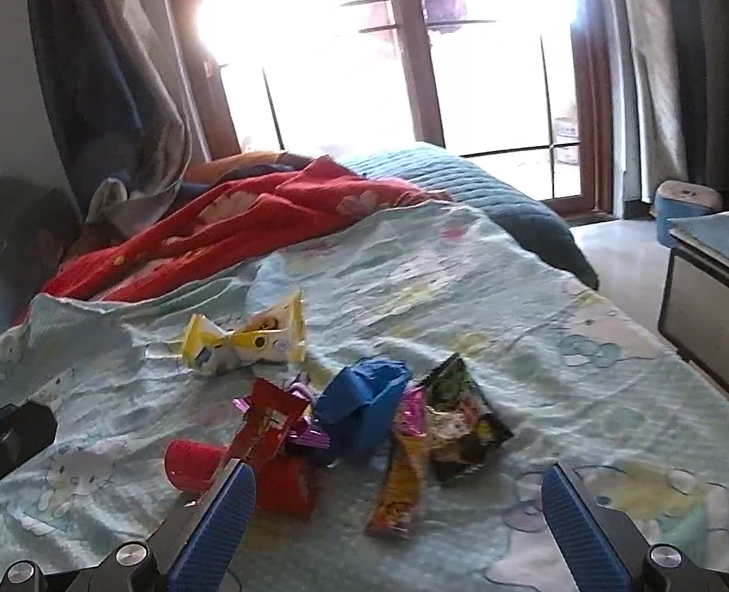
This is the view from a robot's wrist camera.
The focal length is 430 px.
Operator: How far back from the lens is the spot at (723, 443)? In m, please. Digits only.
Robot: 0.175
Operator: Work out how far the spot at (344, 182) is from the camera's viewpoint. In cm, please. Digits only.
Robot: 61.0
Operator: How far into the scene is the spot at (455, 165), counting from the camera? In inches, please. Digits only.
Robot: 43.5
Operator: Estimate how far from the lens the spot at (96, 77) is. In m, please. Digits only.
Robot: 1.009
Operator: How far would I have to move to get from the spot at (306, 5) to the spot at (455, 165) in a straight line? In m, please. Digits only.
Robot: 0.977
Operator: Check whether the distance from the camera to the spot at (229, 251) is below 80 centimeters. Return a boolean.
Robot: true
